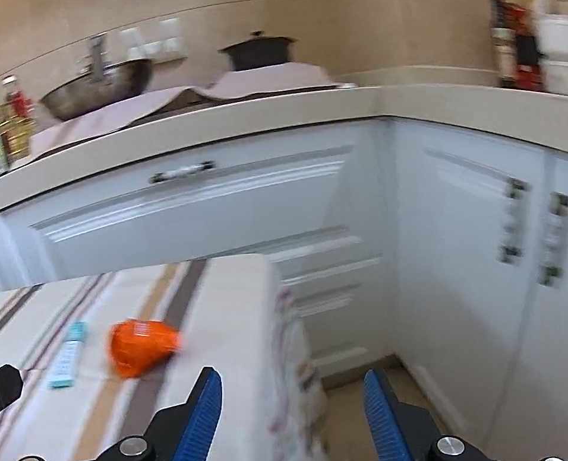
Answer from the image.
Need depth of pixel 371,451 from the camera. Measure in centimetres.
Approximately 74.4 cm.
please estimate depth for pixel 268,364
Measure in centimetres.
About 28.3 cm.
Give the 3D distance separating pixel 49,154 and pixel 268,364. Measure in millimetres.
Roughly 617 mm.
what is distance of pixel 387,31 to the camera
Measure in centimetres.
Maybe 80.4 cm.
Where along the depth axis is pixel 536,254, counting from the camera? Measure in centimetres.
Its depth is about 39.6 cm.
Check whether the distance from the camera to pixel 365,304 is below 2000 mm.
yes
